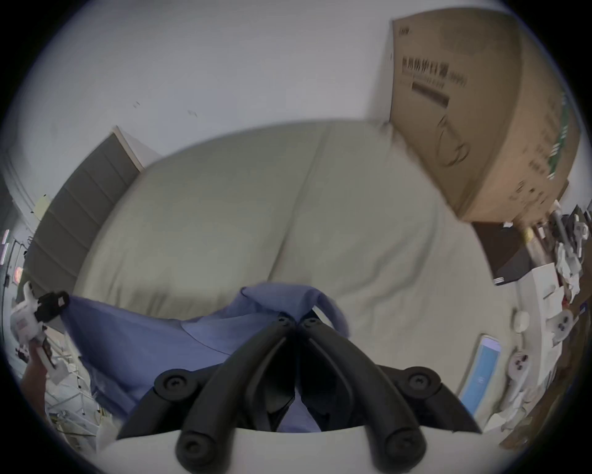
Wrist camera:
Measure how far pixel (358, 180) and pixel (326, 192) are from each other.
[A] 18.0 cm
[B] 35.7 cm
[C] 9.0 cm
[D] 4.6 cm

C

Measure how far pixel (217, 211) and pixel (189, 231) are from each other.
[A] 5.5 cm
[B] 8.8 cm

B

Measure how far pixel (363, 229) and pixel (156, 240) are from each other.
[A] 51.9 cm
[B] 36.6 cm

A

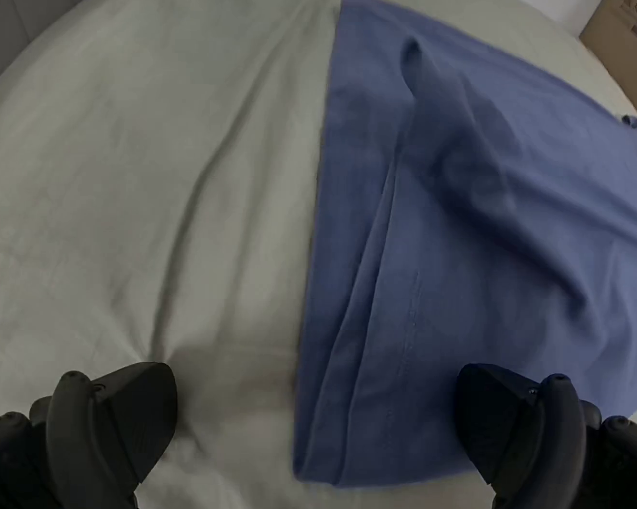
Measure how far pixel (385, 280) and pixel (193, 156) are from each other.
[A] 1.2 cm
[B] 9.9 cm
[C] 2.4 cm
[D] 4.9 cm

B

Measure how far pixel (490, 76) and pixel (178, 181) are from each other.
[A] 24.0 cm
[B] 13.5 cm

A

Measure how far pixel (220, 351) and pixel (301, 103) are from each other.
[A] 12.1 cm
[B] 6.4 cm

A

